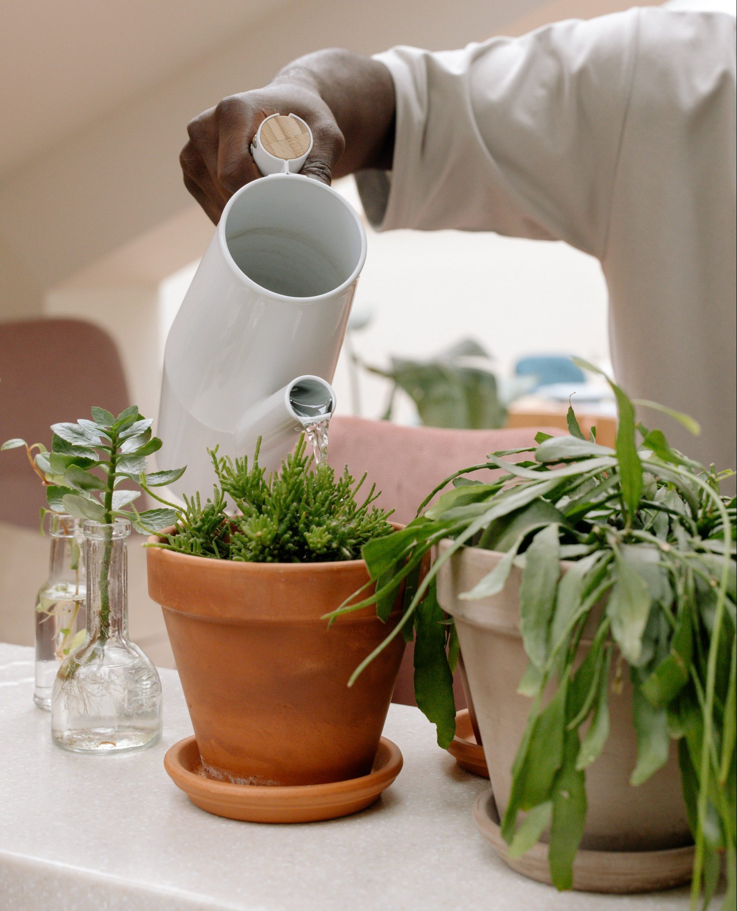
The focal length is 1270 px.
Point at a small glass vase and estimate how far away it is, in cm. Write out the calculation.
Position in the image: (105, 662)
Edges: (105, 752), (108, 526)
Span in the image = √((108 - 105)² + (752 - 526)²) = 226 px
Actual span ≈ 15.9 cm
Distance = focal length × actual span / span in the image = 1270 × 15.9 / 226 = 89.3 cm
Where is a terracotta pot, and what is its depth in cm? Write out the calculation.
Position in the image: (511, 713)
Edges: (440, 544), (661, 847)
Span in the image = √((661 - 440)² + (847 - 544)²) = 375 px
Actual span ≈ 20.5 cm
Distance = focal length × actual span / span in the image = 1270 × 20.5 / 375 = 69.4 cm
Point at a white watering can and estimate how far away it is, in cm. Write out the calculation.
Position in the image: (261, 314)
Edges: (204, 494), (308, 128)
Span in the image = √((308 - 204)² + (494 - 128)²) = 380 px
Actual span ≈ 26.4 cm
Distance = focal length × actual span / span in the image = 1270 × 26.4 / 380 = 88.2 cm
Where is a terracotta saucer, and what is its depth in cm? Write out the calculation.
Position in the image: (281, 796)
Edges: (175, 783), (385, 789)
Span in the image = √((385 - 175)² + (789 - 783)²) = 210 px
Actual span ≈ 12.7 cm
Distance = focal length × actual span / span in the image = 1270 × 12.7 / 210 = 76.8 cm
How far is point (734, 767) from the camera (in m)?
0.63
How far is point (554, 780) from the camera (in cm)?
64.4
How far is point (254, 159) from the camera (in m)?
0.92
